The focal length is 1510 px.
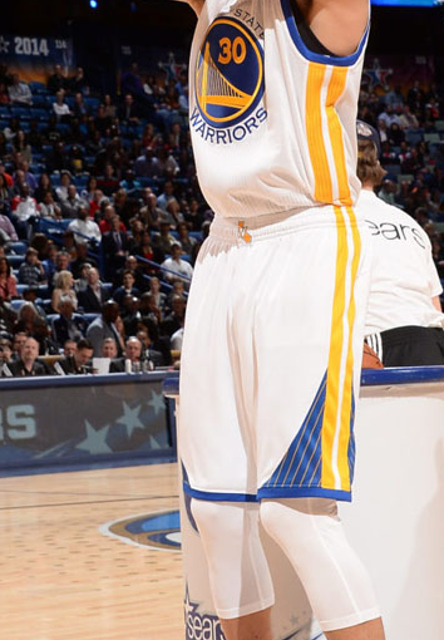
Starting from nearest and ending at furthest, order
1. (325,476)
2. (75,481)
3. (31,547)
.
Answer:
(325,476) < (31,547) < (75,481)

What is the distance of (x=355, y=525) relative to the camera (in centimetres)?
368

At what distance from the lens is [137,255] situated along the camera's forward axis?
2155 centimetres

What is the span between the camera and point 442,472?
382 cm

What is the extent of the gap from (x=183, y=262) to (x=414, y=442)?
58.1 feet

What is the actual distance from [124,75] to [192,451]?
2749cm

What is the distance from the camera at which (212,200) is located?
3504mm

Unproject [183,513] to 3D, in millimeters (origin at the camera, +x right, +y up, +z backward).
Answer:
(-93, -471, -3690)

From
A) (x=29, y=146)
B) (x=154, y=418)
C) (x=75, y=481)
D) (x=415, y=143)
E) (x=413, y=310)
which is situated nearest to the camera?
(x=413, y=310)

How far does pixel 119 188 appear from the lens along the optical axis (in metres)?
24.5

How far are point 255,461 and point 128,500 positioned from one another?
8.70 m

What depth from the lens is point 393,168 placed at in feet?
102

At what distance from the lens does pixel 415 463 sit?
3750 mm

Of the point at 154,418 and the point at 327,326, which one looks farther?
the point at 154,418

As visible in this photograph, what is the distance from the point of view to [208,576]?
359cm

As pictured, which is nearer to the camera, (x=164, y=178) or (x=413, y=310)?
(x=413, y=310)

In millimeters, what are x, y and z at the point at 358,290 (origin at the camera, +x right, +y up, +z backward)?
(301, 65, -3344)

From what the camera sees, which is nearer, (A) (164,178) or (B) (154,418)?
(B) (154,418)

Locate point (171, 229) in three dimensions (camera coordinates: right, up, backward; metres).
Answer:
(-0.78, 1.39, -23.10)

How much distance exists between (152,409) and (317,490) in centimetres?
1344

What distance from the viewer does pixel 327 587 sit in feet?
10.5

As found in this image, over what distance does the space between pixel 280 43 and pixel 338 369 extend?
74 cm

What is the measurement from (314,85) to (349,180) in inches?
9.1
